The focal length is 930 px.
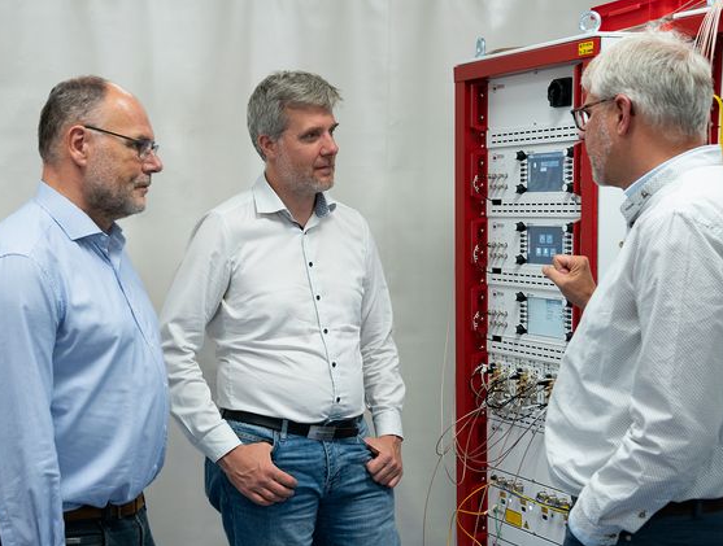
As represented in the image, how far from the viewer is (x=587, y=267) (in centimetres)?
223

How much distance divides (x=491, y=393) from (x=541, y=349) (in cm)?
28

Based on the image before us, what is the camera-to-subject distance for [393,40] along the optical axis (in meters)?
3.61

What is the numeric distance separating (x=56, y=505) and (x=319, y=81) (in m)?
1.39

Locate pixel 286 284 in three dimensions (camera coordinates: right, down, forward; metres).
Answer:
(-0.20, 0.03, 2.50)

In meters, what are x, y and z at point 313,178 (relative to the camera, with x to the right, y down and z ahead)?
(-0.13, -0.26, 2.53)

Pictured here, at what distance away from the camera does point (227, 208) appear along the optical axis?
2.53m

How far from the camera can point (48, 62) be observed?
10.2ft

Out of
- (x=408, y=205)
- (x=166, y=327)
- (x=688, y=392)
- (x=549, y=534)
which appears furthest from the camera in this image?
(x=408, y=205)

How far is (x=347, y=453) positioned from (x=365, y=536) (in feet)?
0.77

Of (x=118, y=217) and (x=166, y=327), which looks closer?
(x=118, y=217)

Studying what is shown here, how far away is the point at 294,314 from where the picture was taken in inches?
97.8

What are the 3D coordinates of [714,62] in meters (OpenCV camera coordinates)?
(0.94, -0.56, 2.47)

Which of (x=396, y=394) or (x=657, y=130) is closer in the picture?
(x=657, y=130)

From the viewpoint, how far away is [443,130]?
3.70m

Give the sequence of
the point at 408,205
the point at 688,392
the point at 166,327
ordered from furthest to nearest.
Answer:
the point at 408,205 > the point at 166,327 > the point at 688,392

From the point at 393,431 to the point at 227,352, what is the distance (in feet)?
1.73

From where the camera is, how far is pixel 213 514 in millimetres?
3429

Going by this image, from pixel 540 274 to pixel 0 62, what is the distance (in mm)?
1897

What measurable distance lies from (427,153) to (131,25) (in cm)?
122

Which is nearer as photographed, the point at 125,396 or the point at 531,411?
the point at 125,396

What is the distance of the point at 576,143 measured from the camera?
111 inches

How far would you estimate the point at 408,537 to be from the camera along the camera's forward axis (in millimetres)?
3723
